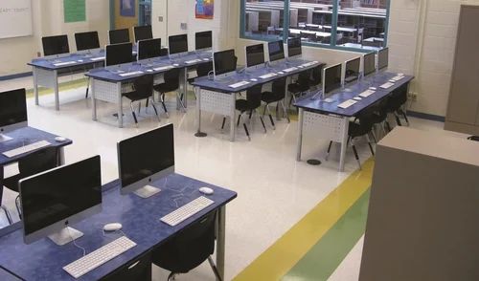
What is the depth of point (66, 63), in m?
8.688
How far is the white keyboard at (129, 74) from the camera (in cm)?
806.2
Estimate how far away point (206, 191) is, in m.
3.919
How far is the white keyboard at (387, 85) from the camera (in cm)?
785.9
